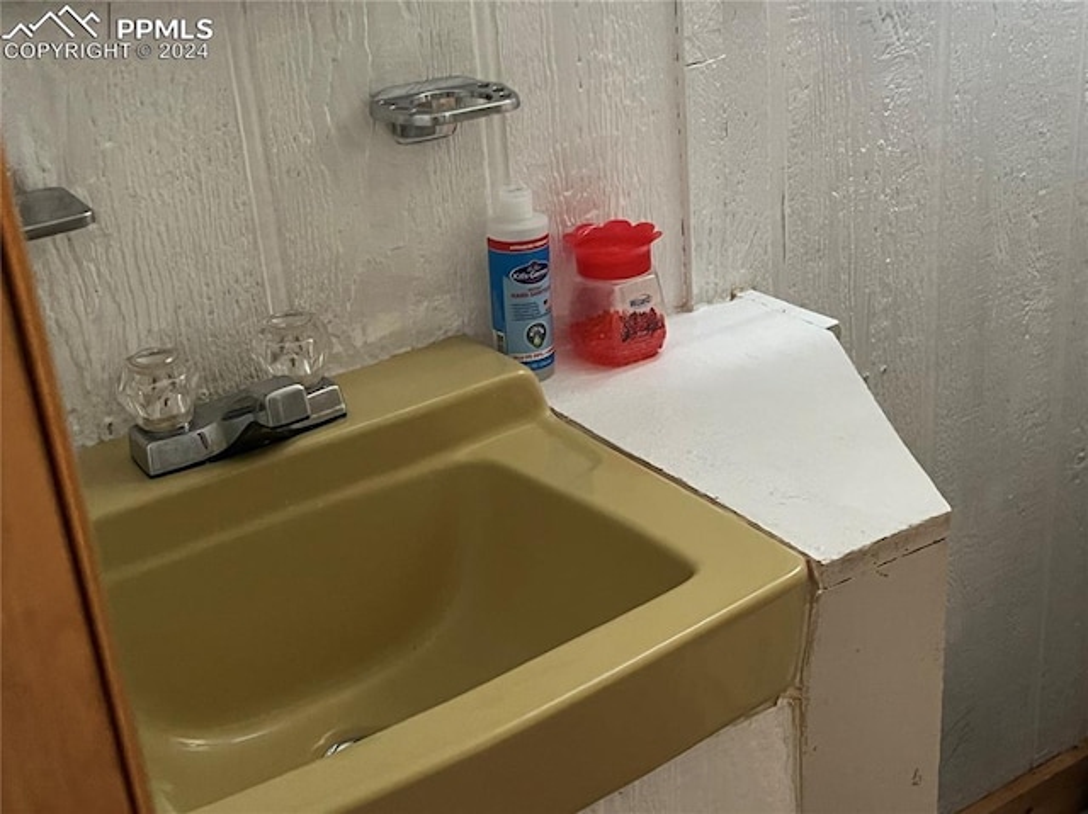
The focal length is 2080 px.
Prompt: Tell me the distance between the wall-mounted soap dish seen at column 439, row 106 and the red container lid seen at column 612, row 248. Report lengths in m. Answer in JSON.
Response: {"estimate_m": 0.25}

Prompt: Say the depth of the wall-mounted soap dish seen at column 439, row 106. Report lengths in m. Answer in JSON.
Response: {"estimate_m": 1.86}

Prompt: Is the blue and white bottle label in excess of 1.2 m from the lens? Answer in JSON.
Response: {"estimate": true}

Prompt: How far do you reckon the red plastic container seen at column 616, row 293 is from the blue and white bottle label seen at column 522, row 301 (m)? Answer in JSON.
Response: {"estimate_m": 0.10}

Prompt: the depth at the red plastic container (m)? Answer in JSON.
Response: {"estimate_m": 2.01}

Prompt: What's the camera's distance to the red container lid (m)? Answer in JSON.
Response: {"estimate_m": 2.02}

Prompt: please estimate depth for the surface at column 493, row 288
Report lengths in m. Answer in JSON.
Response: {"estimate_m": 1.97}

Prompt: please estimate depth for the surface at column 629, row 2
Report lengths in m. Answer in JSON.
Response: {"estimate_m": 2.00}

